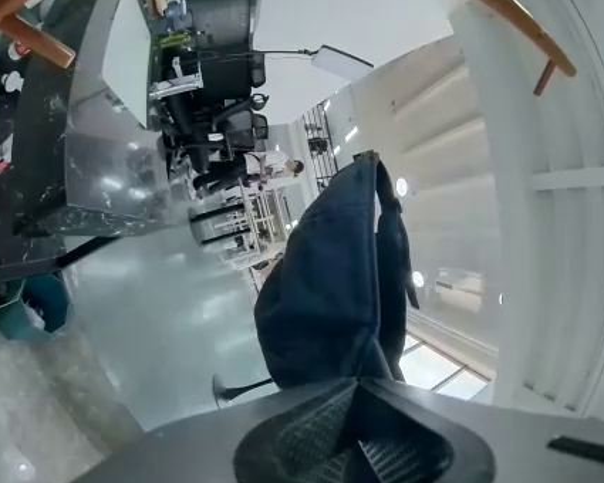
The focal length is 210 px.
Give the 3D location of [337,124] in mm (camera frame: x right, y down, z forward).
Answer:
(1124, -4301, 7493)

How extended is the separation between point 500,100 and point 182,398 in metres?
3.073

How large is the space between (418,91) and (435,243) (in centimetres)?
511.3

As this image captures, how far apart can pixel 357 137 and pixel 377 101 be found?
1.558m

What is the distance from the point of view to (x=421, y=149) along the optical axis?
635.9 centimetres

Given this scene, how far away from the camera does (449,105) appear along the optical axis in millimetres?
4835

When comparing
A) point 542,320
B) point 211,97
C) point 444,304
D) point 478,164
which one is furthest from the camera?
point 444,304

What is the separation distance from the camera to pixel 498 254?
4.072 metres

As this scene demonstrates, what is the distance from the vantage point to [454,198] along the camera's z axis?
211.57 inches

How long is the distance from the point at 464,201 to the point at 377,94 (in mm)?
4967

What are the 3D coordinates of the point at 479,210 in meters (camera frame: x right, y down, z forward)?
(4.643, -0.997, 4.566)

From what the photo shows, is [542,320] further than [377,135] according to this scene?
No

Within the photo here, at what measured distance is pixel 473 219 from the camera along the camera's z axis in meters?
4.765

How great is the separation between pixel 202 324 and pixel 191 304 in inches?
10.81

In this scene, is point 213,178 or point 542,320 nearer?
point 542,320

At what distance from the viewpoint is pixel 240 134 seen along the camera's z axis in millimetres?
2579

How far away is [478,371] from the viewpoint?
392.7 cm

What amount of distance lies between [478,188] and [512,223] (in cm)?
482.3

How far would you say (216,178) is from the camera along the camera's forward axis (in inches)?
139.59

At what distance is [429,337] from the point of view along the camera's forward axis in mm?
6013

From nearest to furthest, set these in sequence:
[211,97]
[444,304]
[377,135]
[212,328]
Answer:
[211,97] < [212,328] < [444,304] < [377,135]

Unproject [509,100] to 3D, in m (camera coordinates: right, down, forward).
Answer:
(1.301, -1.050, 0.930)

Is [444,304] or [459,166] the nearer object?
[459,166]
